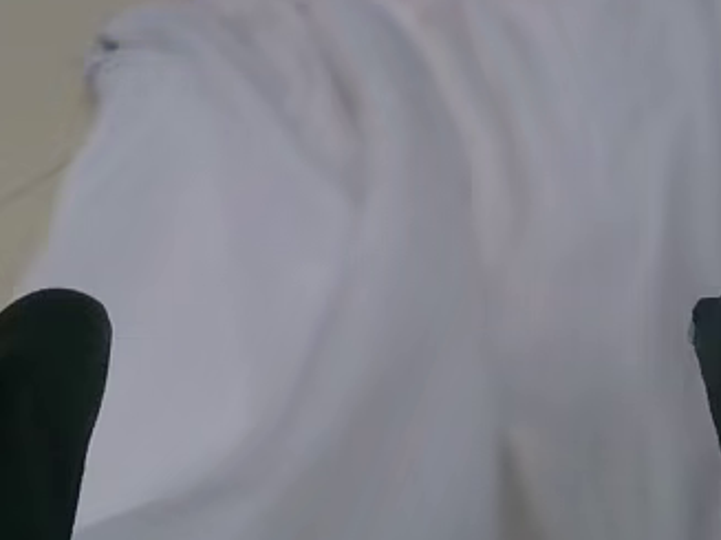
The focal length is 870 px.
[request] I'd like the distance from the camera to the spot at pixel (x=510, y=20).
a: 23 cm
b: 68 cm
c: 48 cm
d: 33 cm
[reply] d
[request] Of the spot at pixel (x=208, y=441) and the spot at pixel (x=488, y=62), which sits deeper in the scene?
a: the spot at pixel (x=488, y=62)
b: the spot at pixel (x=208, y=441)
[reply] a
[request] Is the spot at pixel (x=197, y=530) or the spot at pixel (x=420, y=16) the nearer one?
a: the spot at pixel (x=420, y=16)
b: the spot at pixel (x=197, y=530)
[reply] b
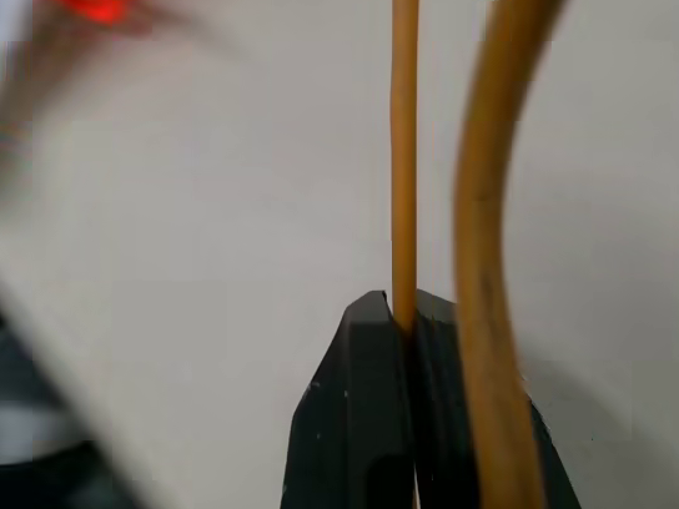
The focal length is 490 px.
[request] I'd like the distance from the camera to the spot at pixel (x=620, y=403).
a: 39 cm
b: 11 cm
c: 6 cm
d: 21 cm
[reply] b
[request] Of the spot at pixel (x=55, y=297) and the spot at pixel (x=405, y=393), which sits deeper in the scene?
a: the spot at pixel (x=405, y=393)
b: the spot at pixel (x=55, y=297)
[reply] b
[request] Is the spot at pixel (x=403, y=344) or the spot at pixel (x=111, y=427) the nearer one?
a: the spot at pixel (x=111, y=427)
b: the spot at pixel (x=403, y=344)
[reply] b
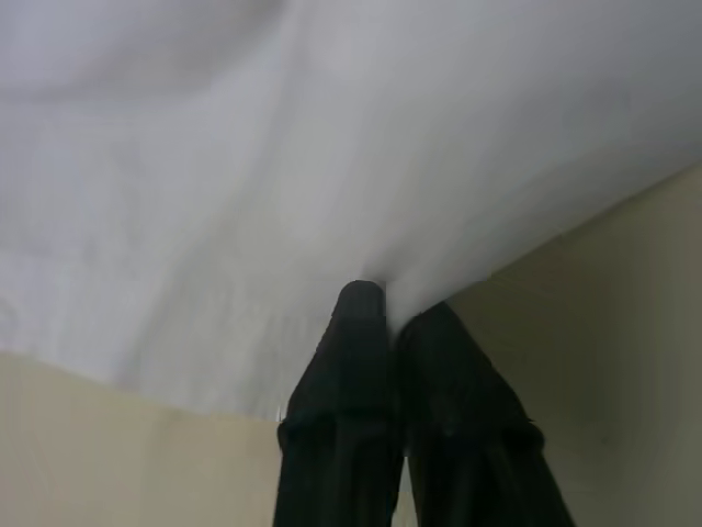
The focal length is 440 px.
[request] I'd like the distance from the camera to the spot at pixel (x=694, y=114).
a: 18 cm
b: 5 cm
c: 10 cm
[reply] c
